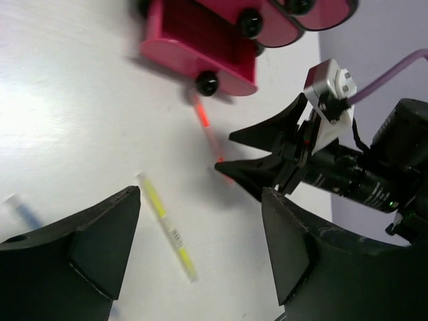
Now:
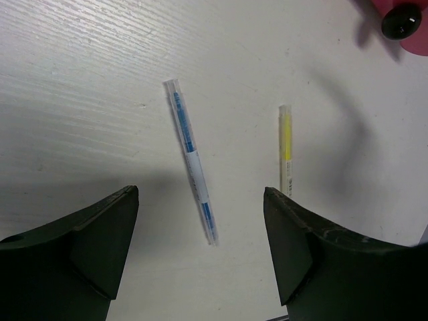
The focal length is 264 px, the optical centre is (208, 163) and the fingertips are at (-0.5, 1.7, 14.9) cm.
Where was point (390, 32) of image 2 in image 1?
[203, 91]
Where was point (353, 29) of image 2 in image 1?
[178, 95]
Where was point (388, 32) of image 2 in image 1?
[202, 91]
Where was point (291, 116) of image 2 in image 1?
[150, 179]
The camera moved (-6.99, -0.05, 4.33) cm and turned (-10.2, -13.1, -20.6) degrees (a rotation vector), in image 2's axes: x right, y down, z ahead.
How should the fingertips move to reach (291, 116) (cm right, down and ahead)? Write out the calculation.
Same point in image 1: (150, 179)
Lens distortion: small
Corrected for the turn = (150, 179) rotated by (10.2, 13.1, 20.6) degrees = (216, 122)
Shift in x = 216 - 291 = -75 px
Pixels from centre = 216 - 208 = 8 px
Depth = (focal length · move right - pixels from centre · move ahead) / shift = (264 · (-6.99) - 8 · 4.33) / (-75) = (-1845.36 - 34.64) / (-75) = -1880 / (-75) = 25.1 cm
Right of the camera = (x - centre x) · depth / focal length = (291 - 208) · 25.1 / 264 = 7.9 cm
Down from the camera = (y - centre y) · depth / focal length = (116 - 163) · 25.1 / 264 = -4.5 cm
Offset = (right, down, depth) - fingertips = (7.9, -4.5, 25.1) - (-0.5, 1.7, 14.9) = (8.4, -6.2, 10.2) cm
Would closing now pinch that exact spot? no
